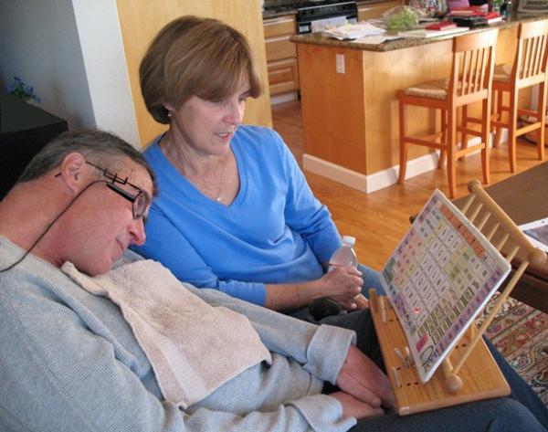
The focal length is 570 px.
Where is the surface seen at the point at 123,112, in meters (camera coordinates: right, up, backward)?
(-0.51, 0.35, -1.92)

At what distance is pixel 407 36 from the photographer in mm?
3340

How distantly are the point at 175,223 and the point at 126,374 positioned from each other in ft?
1.87

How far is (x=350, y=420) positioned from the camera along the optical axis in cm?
99

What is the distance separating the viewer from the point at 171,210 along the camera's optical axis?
1404 millimetres

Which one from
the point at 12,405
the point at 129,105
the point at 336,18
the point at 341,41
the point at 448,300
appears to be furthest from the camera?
the point at 336,18

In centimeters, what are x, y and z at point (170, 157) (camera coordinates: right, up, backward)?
(-27, 15, -147)

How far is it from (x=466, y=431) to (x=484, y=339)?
283mm

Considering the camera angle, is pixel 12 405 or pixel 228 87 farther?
pixel 228 87

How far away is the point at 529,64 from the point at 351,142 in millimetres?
1238

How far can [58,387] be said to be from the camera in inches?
31.8

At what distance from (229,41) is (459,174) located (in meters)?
2.75

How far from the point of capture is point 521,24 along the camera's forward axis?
337 centimetres

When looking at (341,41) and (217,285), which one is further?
(341,41)

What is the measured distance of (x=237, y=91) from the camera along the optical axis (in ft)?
4.48

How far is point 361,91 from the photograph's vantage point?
336 cm

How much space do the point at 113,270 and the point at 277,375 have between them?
0.40 metres

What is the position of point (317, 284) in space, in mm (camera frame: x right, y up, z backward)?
(112, -177, -1467)

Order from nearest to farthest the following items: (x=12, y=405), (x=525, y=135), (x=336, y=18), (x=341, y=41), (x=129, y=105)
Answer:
(x=12, y=405) → (x=129, y=105) → (x=341, y=41) → (x=525, y=135) → (x=336, y=18)

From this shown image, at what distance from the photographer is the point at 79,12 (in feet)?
5.63

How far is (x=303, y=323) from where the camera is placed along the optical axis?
4.04ft

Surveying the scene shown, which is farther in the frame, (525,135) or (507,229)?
(525,135)

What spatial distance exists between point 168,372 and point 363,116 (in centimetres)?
266
